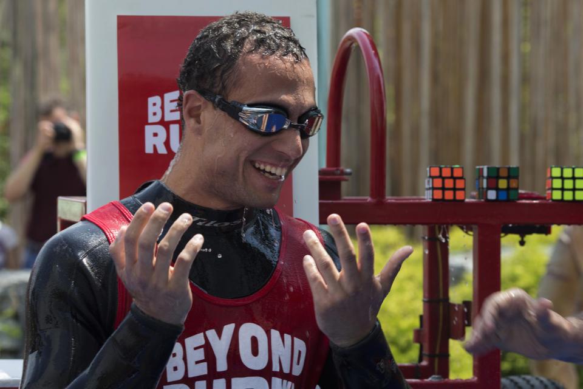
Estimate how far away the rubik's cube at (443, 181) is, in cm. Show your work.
Edge pixels: (425, 183), (465, 183)
Real size ≈ 11.8 cm
Apparent size = 465 − 425 = 40 px
Focal length ≈ 1770 px
Depth = focal length × real size ÷ apparent size = 1770 × 11.8 ÷ 40 = 522.1 cm
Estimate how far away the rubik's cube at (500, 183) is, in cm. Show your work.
Edge pixels: (475, 183), (518, 183)
Real size ≈ 12.6 cm
Apparent size = 518 − 475 = 43 px
Depth = focal length × real size ÷ apparent size = 1770 × 12.6 ÷ 43 = 518.7 cm
